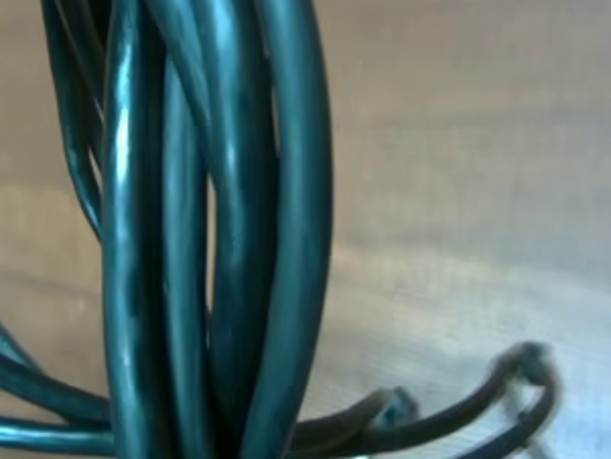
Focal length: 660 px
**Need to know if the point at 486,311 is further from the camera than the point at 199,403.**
yes

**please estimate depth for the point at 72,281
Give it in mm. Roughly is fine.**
483 mm

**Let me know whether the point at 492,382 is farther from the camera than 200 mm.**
yes

